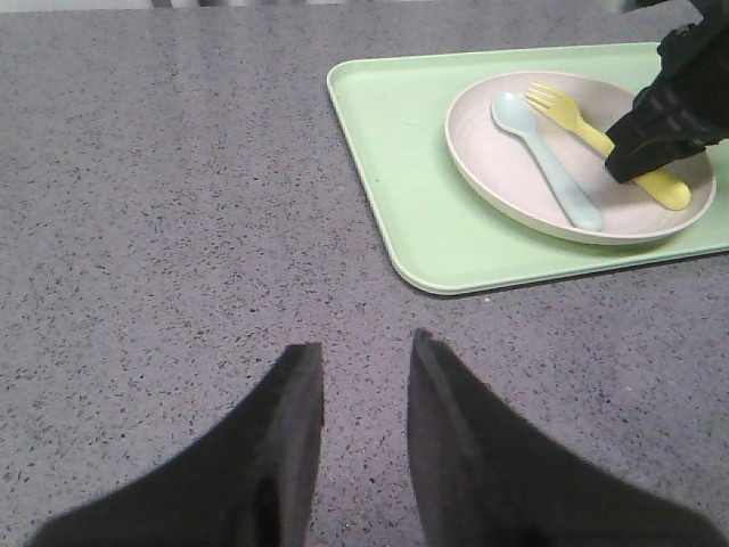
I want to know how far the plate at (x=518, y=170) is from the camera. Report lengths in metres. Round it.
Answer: 0.43 m
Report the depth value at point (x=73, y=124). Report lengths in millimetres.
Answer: 436 mm
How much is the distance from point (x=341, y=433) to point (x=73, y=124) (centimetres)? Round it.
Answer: 32 cm
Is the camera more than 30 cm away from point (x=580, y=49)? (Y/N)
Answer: Y
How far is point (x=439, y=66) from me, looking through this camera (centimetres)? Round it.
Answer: 53 cm
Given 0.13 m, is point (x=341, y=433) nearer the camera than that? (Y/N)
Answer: N
